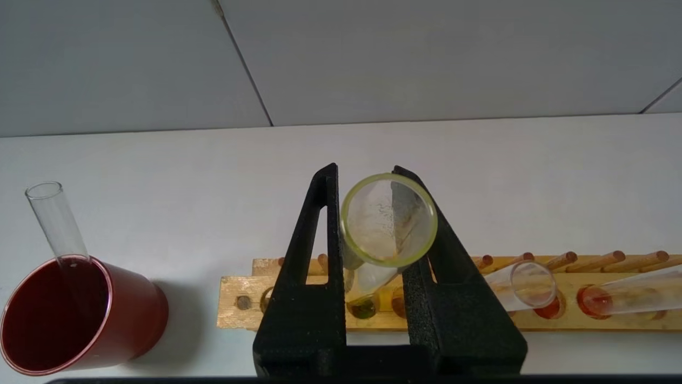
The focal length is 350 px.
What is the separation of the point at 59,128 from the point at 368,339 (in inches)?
17.21

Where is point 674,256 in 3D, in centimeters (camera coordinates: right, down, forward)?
(24.0, 4.6, 25.2)

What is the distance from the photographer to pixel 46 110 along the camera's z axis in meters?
0.383

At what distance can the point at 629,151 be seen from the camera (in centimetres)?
36.4

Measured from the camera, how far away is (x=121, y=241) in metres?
0.367

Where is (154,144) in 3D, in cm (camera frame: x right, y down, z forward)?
(-22.4, -5.8, 41.6)

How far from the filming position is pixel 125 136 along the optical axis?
1.396ft

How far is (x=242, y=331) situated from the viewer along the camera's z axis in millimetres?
321

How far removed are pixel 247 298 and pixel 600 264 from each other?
0.831ft

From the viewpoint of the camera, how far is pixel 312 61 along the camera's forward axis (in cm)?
31.2

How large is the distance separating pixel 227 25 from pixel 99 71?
0.146m

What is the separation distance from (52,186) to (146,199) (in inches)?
6.83

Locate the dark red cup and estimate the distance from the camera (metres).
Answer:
(76, 316), 0.298 metres

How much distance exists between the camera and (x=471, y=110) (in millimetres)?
380

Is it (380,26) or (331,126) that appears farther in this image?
(331,126)

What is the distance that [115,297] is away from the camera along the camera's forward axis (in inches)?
9.85

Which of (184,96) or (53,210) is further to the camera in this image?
(184,96)

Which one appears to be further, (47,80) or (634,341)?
(47,80)

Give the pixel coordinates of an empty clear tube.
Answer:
(52,218)
